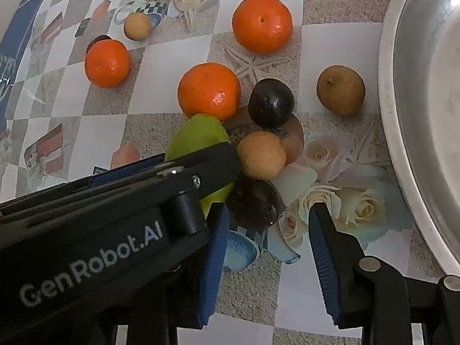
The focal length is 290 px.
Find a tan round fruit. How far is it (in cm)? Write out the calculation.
Position in the image: (262, 154)
Edge pixels: (251, 133), (272, 178)
Span in the image = √((272 − 251)² + (178 − 133)²) = 50 px
Actual span ≈ 2.5 cm
Depth = focal length × actual span / span in the image = 290 × 2.5 / 50 = 14.5 cm
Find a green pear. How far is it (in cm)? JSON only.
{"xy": [203, 129], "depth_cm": 13.8}
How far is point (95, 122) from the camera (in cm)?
21.7
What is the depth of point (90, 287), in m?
0.04
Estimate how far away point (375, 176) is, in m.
0.14
